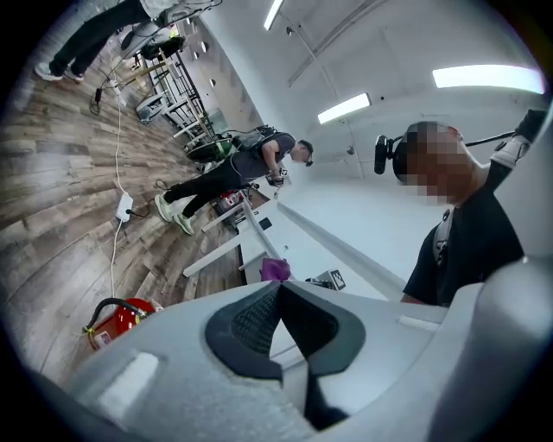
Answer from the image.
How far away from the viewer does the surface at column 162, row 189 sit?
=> 3.8 ft.
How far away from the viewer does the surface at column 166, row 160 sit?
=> 4.9 ft.
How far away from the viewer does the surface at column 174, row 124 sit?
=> 8.4 ft.
